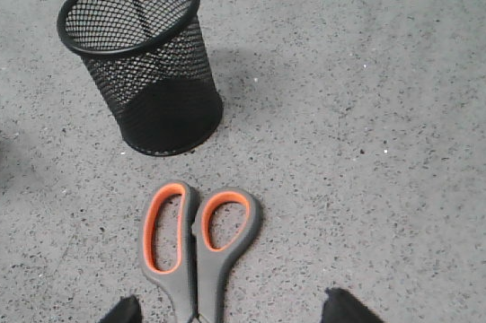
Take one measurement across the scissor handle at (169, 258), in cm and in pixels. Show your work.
Real span ~ 3.3 cm
Edge pixels: (140, 257), (192, 259)
Span in the image = sqrt((192 - 140)**2 + (259 - 257)**2) = 52 px
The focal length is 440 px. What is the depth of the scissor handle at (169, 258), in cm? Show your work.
Distance = focal length * real span / span in the image = 440 * 3.3 / 52 = 27.9 cm
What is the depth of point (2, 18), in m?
0.473
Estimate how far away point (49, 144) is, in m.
0.353
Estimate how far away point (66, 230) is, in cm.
30.3
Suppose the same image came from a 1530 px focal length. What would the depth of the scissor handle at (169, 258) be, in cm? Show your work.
Distance = focal length * real span / span in the image = 1530 * 3.3 / 52 = 97.1 cm
